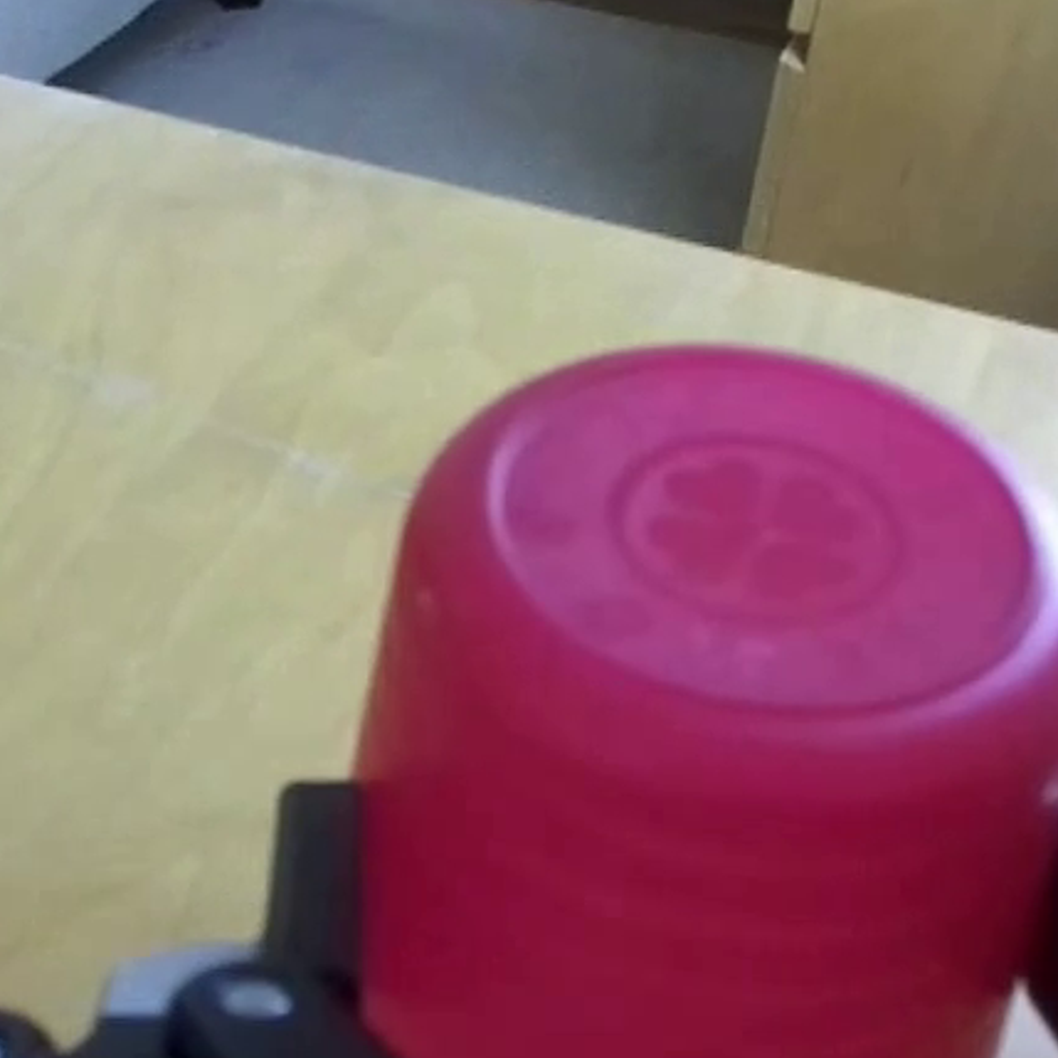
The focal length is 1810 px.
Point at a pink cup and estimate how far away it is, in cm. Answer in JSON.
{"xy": [731, 800], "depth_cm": 12.8}
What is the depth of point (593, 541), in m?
0.139
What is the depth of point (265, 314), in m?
0.338
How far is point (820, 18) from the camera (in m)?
1.521
